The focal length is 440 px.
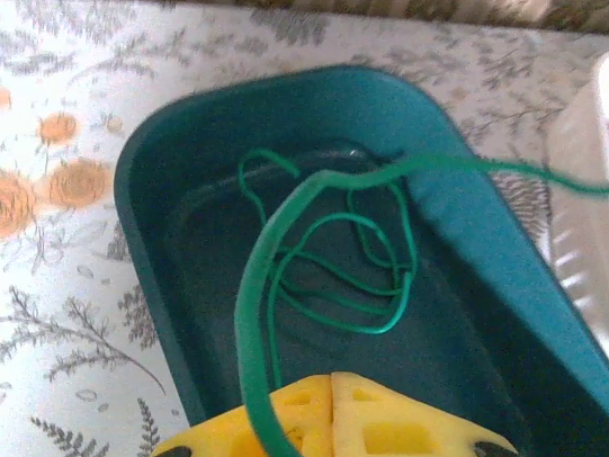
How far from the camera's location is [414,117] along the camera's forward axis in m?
0.23

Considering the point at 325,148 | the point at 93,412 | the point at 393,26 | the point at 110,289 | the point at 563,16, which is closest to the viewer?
the point at 93,412

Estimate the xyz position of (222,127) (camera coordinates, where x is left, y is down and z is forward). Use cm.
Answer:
(3.9, -4.9, 21.4)

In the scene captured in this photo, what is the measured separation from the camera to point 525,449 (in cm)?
21.8

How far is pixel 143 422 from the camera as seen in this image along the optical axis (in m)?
0.20

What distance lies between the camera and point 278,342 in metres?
0.22

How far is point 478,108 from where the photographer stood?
0.32 metres

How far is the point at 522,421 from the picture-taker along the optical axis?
0.22 meters

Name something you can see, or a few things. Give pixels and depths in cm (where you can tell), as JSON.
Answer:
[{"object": "white tub", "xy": [584, 168], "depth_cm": 25.5}, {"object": "green cable", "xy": [256, 348]}, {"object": "teal tub", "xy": [140, 202], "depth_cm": 18.6}]

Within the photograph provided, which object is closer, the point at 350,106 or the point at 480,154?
the point at 350,106

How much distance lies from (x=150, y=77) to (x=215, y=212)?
106 millimetres

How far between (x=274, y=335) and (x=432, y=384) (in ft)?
0.28

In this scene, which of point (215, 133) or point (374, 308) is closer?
point (215, 133)

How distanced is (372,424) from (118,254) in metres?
0.19

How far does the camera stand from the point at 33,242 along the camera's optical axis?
0.22 meters

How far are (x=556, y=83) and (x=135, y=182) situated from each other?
0.34 m

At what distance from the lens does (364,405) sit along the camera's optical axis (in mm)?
74

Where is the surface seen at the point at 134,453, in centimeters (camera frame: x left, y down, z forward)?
(7.4, 9.8, 19.2)
